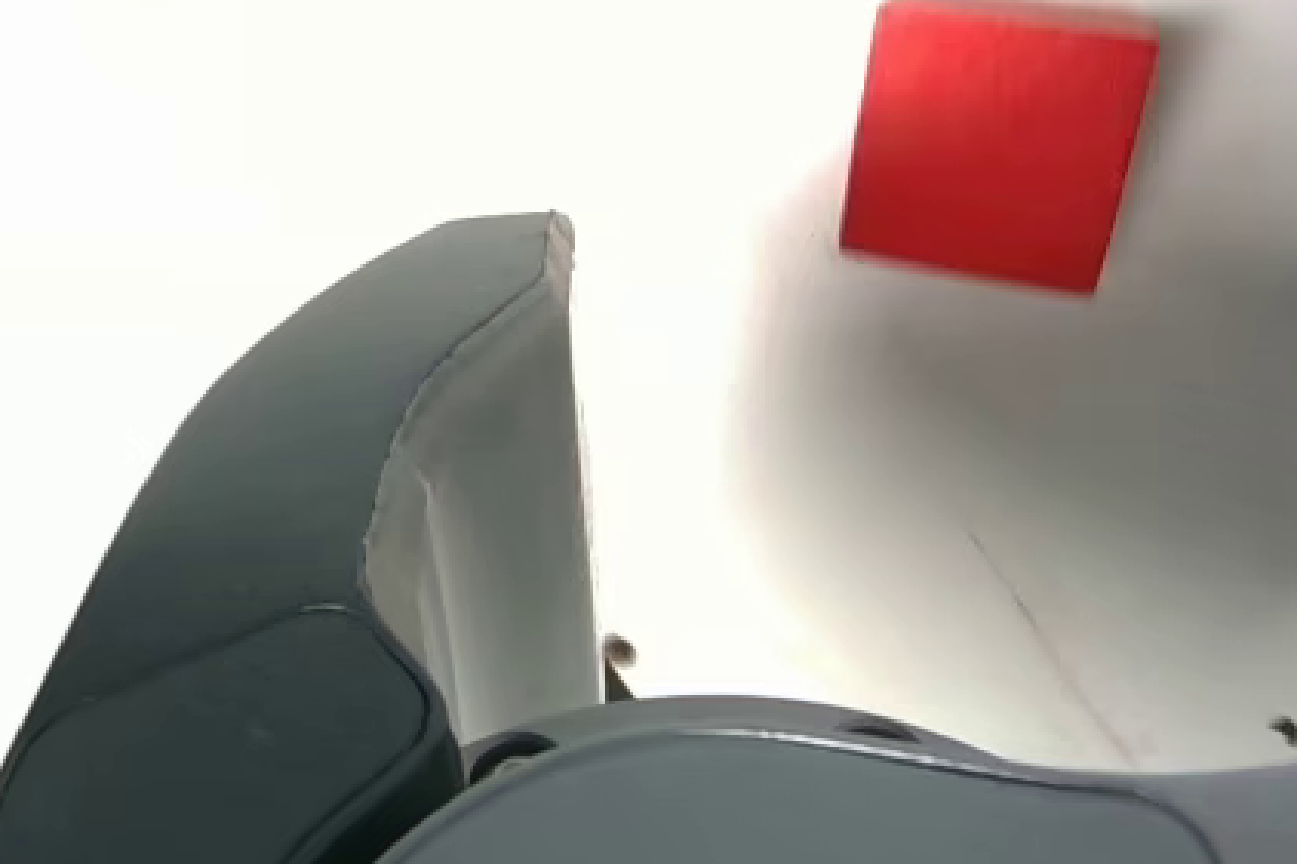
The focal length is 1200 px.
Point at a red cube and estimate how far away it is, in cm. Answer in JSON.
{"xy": [1003, 139], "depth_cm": 18.2}
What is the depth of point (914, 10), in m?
0.181
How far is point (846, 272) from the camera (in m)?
0.236
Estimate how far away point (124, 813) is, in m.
0.066
